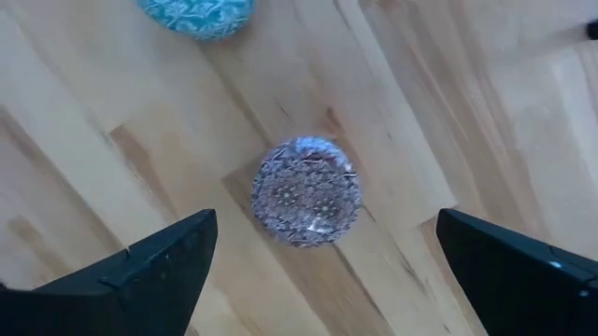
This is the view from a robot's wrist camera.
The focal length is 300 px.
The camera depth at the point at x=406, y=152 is 0.198 m.
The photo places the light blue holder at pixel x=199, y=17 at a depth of 0.141 m.
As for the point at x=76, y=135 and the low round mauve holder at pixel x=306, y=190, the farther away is the point at x=76, y=135.
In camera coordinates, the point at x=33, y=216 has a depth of 0.208 m.
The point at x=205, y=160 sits 0.199 m from the camera.
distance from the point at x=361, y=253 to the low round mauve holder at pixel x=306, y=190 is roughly 0.083 m
